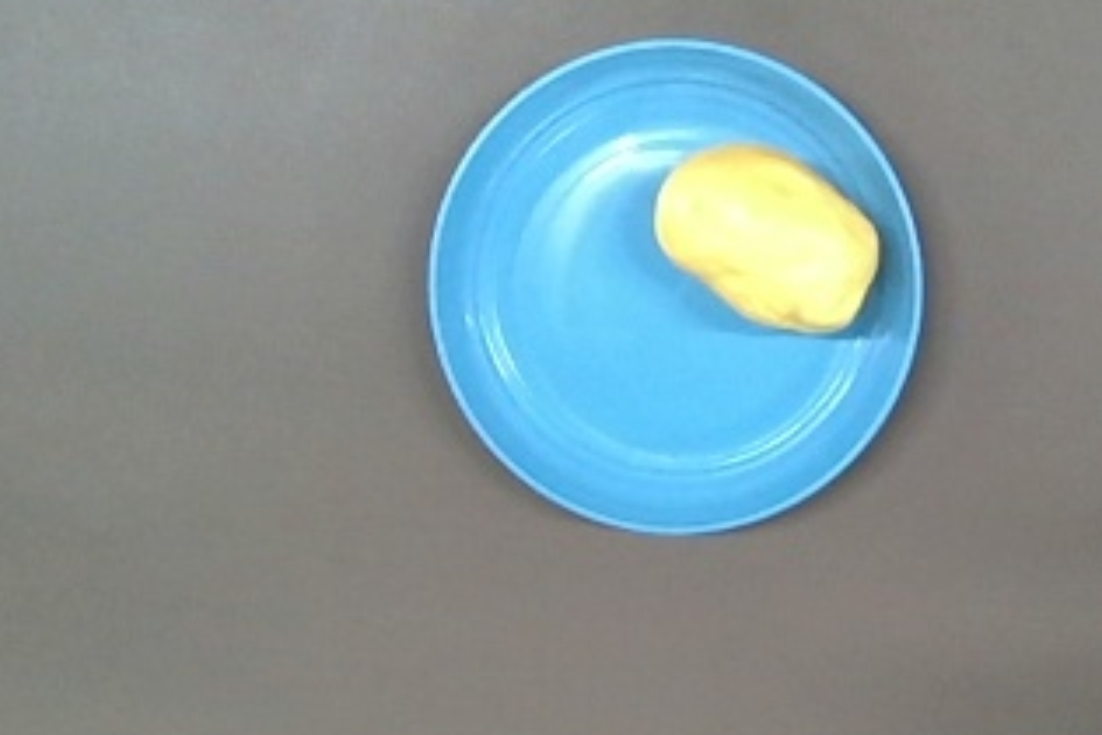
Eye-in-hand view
Edge to edge, how wide is the plate @ <659, 414>? Use a full sentence.
The estimated width of the plate @ <659, 414> is 200 millimeters.
i need the depth for the plate @ <659, 414>
Use a full sentence.
Relative to the camera, the plate @ <659, 414> sits at a depth of 572 millimeters.
